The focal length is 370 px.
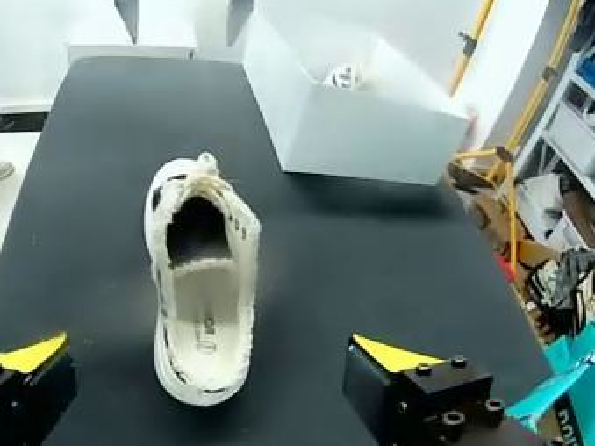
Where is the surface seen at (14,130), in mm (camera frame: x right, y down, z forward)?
(-1381, -470, 1402)

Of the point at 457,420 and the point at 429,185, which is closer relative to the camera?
the point at 457,420

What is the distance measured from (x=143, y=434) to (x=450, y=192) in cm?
59.7

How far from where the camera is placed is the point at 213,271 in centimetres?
29.0

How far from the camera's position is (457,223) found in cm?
56.9

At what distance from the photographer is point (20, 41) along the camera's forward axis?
1106 mm

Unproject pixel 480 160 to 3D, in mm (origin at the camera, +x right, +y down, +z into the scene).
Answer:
(1200, -381, 2162)

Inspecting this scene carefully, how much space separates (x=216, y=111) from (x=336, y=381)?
0.454 metres

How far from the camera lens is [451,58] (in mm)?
1821

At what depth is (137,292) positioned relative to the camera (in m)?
0.321

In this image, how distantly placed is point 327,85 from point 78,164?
0.332 metres

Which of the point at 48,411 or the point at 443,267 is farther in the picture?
the point at 443,267

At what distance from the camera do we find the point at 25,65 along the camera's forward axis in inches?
47.16

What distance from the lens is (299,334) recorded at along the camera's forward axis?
1.142ft

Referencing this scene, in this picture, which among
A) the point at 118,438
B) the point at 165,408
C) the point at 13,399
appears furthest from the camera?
the point at 165,408

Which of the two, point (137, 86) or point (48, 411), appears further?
point (137, 86)

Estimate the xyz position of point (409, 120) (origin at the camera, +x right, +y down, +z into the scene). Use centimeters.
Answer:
(16.6, -14.3, 50.0)

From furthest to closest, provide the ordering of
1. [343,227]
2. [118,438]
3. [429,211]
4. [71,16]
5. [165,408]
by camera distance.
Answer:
[71,16] > [429,211] > [343,227] > [165,408] > [118,438]

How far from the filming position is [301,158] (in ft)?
1.667

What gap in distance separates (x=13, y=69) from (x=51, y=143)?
1.313 m

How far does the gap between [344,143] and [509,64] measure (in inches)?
77.89

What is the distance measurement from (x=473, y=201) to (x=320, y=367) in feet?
6.826

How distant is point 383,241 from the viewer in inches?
18.93
